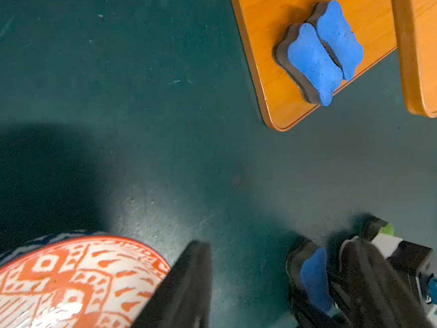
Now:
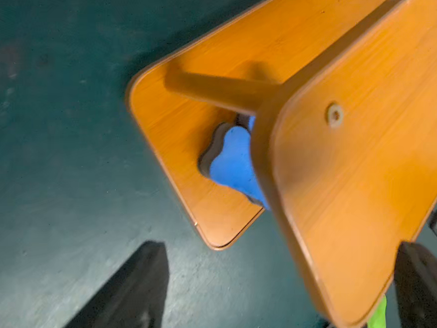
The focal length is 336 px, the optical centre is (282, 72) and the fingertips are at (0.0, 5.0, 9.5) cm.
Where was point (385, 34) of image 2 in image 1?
out of view
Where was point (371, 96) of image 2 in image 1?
out of view
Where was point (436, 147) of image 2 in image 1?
out of view
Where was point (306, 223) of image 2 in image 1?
[418, 10]
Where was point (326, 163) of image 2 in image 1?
out of view
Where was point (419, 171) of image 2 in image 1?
out of view
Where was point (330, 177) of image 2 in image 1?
out of view
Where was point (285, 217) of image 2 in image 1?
out of view
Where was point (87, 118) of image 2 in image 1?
out of view
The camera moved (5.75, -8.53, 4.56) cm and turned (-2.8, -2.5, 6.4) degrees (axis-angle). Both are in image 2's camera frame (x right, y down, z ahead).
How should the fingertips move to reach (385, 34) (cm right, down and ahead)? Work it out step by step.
In image 1: out of view, so can't triangulate
Estimated depth ≈ 12.7 cm
Right of the camera = (x - centre x) · depth / focal length = (385 - 282) · 12.7 / 336 = 3.9 cm
Down from the camera = (y - centre y) · depth / focal length = (34 - 72) · 12.7 / 336 = -1.4 cm
From the fingertips = (right, down, depth) - fingertips = (3.9, -1.4, 12.7) - (0.0, 5.0, 9.5) = (3.9, -6.4, 3.2) cm
Between the fingers? no
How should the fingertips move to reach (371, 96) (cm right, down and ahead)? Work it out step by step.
In image 1: out of view, so can't triangulate
Estimated depth ≈ 12.3 cm
Right of the camera = (x - centre x) · depth / focal length = (371 - 282) · 12.3 / 336 = 3.3 cm
Down from the camera = (y - centre y) · depth / focal length = (96 - 72) · 12.3 / 336 = 0.9 cm
From the fingertips = (right, down, depth) - fingertips = (3.3, 0.9, 12.3) - (0.0, 5.0, 9.5) = (3.3, -4.1, 2.8) cm
Between the fingers? no
